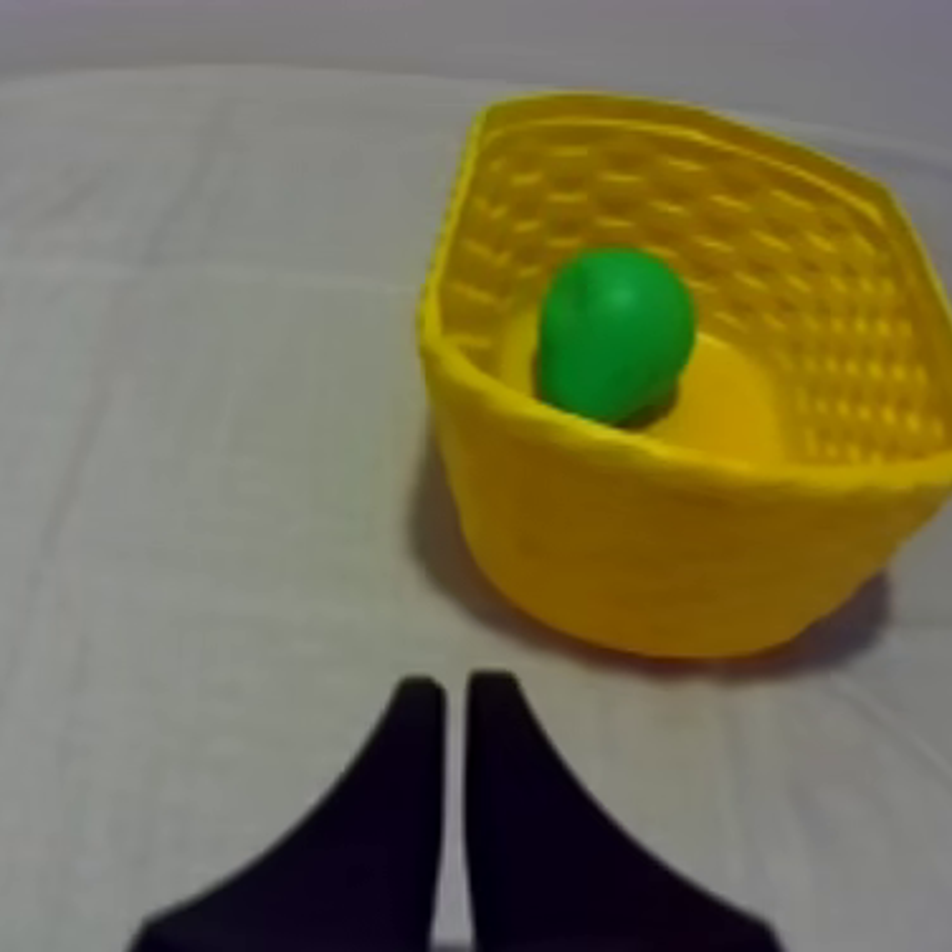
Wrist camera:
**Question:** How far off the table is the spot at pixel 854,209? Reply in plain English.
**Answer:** Measured up from the table, the spot at pixel 854,209 is at 87 millimetres.

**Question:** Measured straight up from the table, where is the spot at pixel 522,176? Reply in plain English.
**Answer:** Measured up from the table, the spot at pixel 522,176 is at 68 millimetres.

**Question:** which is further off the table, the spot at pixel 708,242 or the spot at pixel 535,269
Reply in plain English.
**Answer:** Of the spot at pixel 708,242 and the spot at pixel 535,269, the spot at pixel 708,242 is higher.

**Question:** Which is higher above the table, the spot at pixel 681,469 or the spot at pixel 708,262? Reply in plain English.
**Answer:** Of the spot at pixel 681,469 and the spot at pixel 708,262, the spot at pixel 681,469 is higher.

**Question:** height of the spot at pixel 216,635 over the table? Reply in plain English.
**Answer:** Relative to the table, the height of the spot at pixel 216,635 is 0 millimetres.

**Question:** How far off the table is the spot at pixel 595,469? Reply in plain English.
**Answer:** The spot at pixel 595,469 is 91 millimetres above the table.

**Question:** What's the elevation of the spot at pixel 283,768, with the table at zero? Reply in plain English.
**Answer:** Relative to the table, the height of the spot at pixel 283,768 is 0 millimetres.

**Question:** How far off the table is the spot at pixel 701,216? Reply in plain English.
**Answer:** The spot at pixel 701,216 is 56 millimetres above the table.

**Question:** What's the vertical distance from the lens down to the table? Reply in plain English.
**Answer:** The camera is 262 millimetres above the table.

